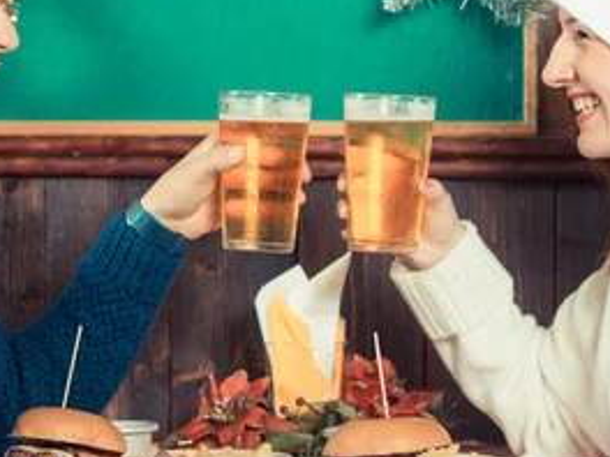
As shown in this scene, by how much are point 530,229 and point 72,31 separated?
3.05ft

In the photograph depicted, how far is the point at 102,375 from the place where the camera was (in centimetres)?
244

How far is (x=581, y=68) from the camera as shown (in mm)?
2302

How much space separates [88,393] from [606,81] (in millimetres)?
857

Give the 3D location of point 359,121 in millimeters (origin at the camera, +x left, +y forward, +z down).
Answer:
(-69, 2156, -137)

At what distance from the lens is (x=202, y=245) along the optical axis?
10.4ft

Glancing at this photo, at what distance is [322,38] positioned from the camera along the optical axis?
10.2 feet

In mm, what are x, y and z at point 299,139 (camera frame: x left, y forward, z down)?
(7, 2159, -114)

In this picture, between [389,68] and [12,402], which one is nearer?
[12,402]

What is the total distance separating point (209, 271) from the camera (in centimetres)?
318

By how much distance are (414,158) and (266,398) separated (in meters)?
0.81

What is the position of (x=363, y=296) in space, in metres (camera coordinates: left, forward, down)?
(-0.11, 3.15, 0.13)

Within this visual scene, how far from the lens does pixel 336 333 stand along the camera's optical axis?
272 centimetres

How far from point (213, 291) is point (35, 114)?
1.56 feet

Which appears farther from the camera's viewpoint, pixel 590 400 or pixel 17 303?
pixel 17 303

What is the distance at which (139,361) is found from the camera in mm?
3182

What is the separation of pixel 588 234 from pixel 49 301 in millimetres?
1018

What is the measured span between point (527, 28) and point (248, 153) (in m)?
1.04

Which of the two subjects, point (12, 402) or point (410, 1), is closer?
point (12, 402)

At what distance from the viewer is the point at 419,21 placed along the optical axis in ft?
10.1

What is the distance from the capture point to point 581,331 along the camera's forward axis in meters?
2.50
